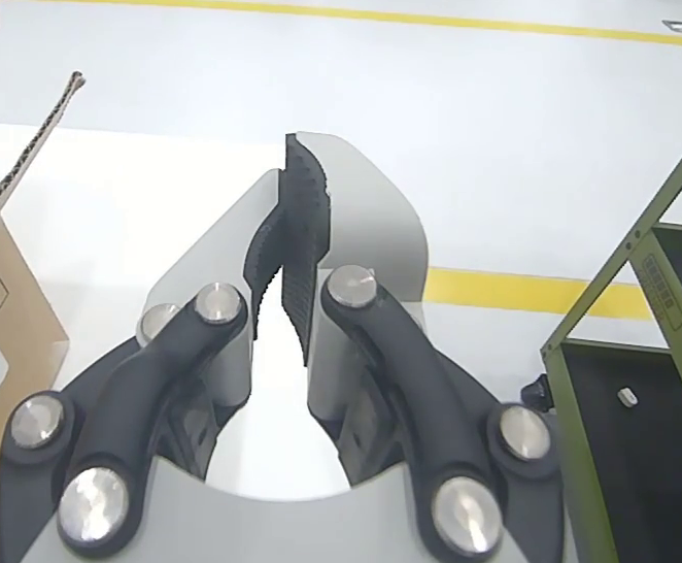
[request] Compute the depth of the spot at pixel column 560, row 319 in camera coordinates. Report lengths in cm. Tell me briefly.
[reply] Looks like 127 cm.
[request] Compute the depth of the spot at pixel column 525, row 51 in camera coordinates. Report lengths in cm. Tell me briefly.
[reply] Looks like 205 cm.
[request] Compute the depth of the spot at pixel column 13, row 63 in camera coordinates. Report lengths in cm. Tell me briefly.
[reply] Looks like 161 cm.
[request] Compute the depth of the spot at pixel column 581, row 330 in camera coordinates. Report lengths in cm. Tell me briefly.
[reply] Looks like 122 cm.
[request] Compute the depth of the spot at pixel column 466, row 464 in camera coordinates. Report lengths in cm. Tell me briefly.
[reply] Looks like 7 cm.
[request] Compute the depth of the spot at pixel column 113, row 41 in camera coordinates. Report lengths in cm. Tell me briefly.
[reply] Looks like 177 cm.
